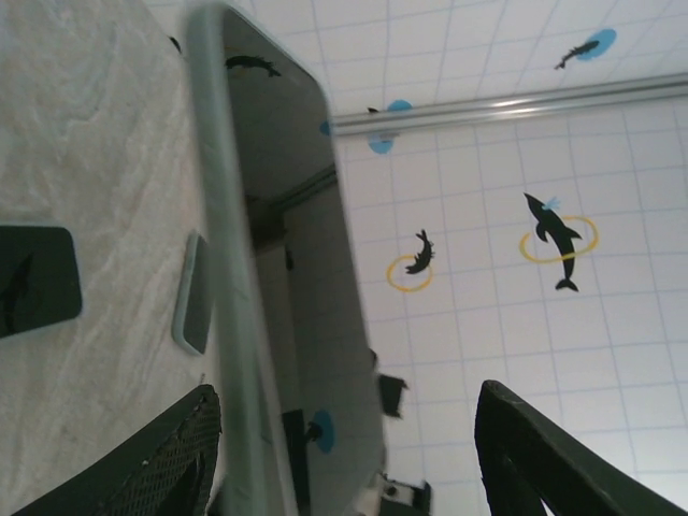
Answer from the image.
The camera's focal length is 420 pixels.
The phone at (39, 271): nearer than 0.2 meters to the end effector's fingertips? Nope
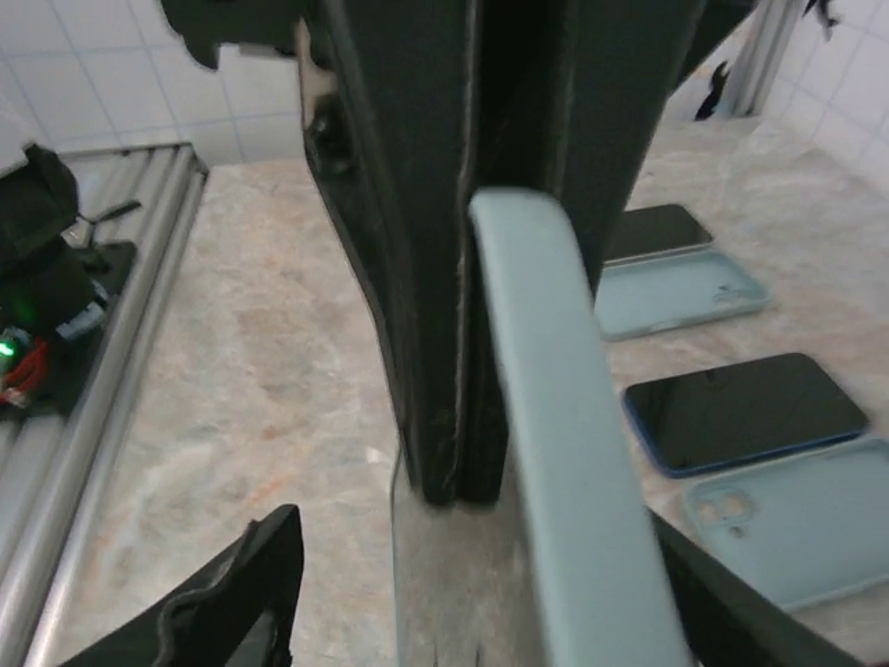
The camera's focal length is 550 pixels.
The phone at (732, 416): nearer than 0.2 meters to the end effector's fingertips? Nope
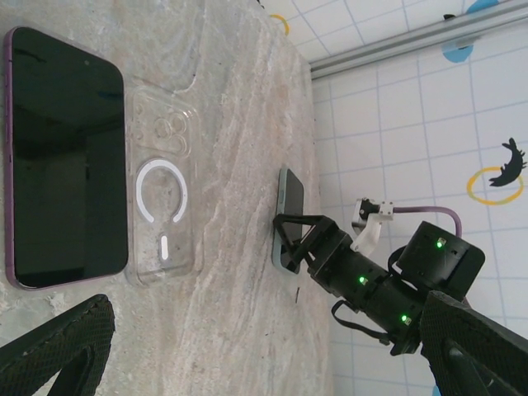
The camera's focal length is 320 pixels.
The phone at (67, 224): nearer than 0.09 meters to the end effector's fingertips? Nope
